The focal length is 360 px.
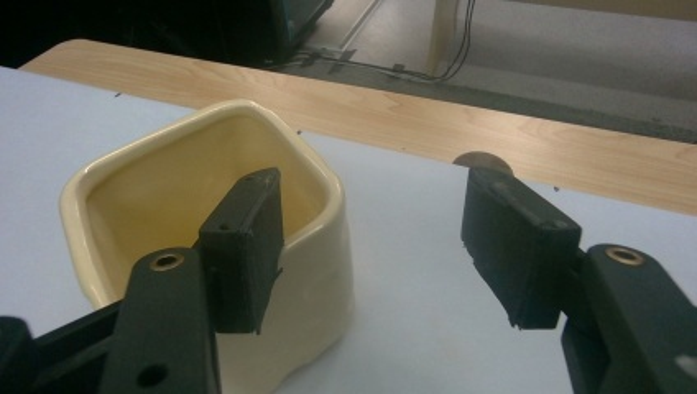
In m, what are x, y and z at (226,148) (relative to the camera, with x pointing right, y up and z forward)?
(-0.057, 0.023, 0.167)

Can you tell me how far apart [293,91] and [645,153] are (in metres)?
0.325

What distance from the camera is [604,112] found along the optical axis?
1.293 metres

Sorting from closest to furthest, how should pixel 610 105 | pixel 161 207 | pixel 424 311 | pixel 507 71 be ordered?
pixel 161 207 → pixel 424 311 → pixel 610 105 → pixel 507 71

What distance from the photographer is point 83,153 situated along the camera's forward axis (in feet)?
0.983

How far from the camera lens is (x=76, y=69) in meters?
0.418

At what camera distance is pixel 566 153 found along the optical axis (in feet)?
0.990

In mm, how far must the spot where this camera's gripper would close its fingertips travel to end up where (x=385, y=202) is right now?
141

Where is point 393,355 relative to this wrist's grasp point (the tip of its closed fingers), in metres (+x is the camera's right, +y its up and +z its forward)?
(0.015, -0.078, 0.077)

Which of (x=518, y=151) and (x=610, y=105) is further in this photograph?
(x=610, y=105)

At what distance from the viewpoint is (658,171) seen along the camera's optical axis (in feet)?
0.937

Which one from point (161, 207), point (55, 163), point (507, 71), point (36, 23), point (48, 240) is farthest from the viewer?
point (507, 71)

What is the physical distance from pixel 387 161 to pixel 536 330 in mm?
149

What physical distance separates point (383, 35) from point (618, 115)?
1025 millimetres

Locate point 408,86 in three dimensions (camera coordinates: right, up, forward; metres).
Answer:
(0.242, 0.442, 1.426)

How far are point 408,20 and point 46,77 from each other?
1.715 meters

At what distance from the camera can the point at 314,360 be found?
0.619 feet

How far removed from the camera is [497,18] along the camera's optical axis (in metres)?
1.761

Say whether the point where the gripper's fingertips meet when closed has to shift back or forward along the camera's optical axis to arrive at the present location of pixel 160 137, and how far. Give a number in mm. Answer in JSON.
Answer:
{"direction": "forward", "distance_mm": 36}

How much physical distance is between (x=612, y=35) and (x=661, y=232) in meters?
1.896

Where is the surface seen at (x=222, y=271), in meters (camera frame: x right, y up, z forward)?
(-0.026, -0.015, 0.073)

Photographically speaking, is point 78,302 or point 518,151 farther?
point 518,151

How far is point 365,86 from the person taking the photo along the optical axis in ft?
4.705

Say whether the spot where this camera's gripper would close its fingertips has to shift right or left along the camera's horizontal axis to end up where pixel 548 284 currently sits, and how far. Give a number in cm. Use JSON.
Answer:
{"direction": "right", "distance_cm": 3.4}

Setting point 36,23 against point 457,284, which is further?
point 36,23

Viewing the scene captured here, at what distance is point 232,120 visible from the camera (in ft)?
0.524

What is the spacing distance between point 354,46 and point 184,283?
1725mm
